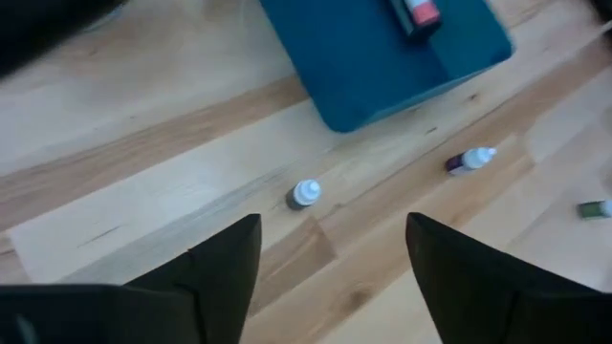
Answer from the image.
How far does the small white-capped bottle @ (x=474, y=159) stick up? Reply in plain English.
Its top is 43 millimeters up.

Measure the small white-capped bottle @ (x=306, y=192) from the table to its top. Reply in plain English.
It's 44 millimeters tall.

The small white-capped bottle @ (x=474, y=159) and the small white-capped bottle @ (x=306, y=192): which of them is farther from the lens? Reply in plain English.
The small white-capped bottle @ (x=474, y=159) is more distant.

